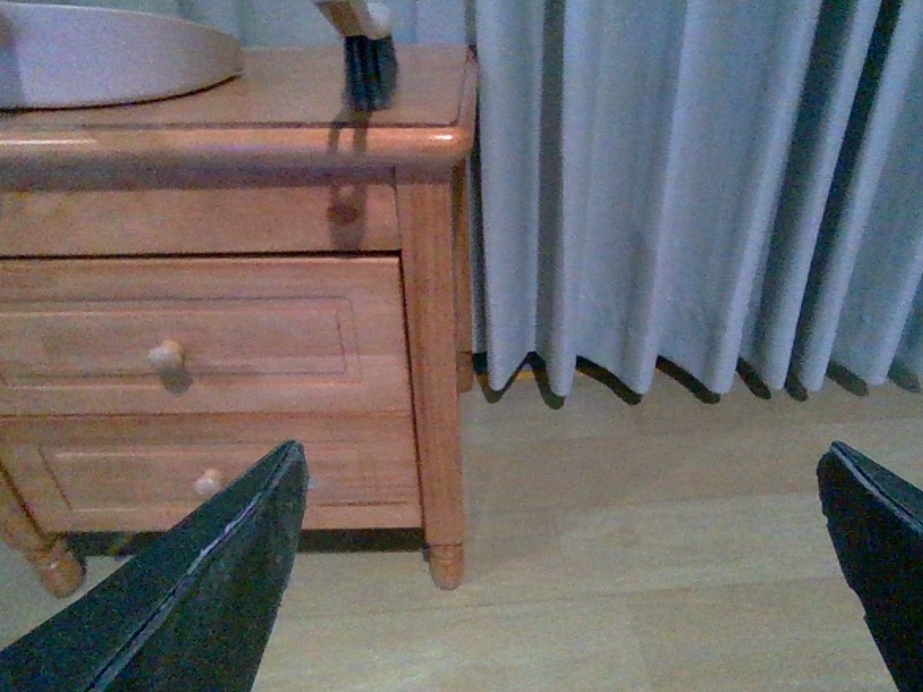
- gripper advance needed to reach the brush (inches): 17
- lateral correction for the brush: left
